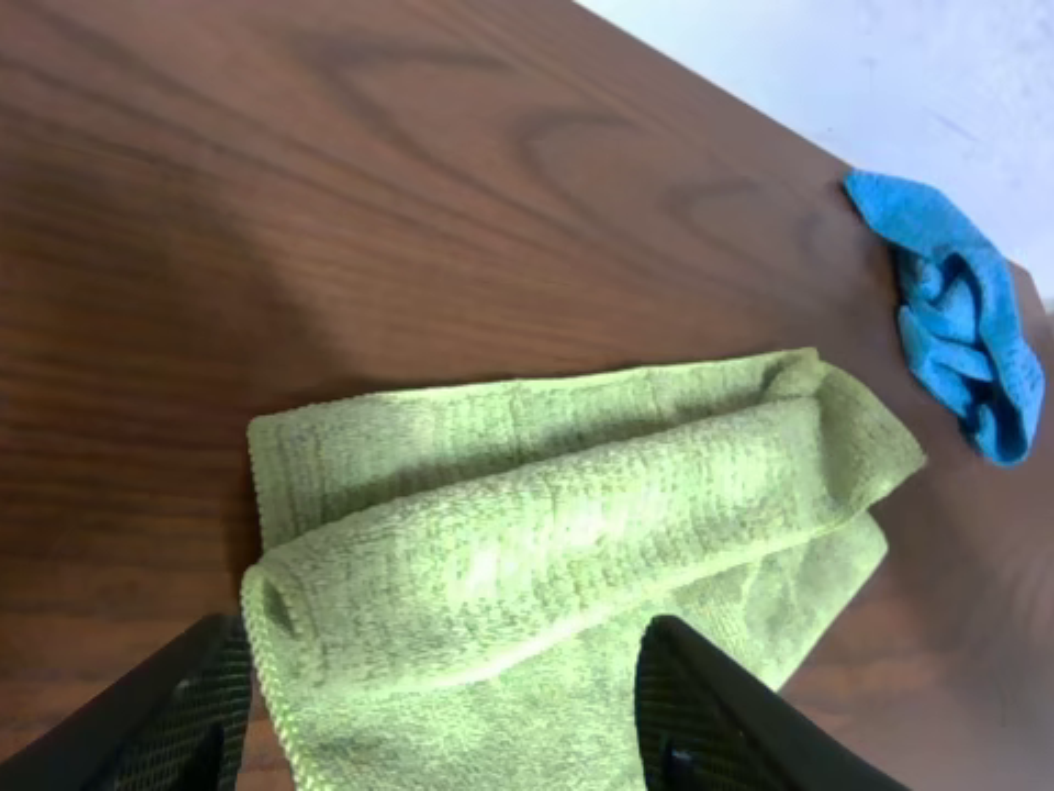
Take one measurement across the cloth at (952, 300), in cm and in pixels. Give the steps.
Actual span ≈ 21.4 cm
Endpoints: (910, 180), (1010, 464)
Span in pixels = sqrt((1010 - 910)^2 + (464 - 180)^2) = 301 px
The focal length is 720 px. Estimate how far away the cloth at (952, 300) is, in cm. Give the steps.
Distance from the camera = focal length * actual span / span in pixels = 720 * 21.4 / 301 = 51.2 cm
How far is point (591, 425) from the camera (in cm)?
26.2
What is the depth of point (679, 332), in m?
0.323
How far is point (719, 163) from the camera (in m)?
0.397
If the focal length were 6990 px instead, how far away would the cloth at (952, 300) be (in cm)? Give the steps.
Distance from the camera = focal length * actual span / span in pixels = 6990 * 21.4 / 301 = 497.0 cm
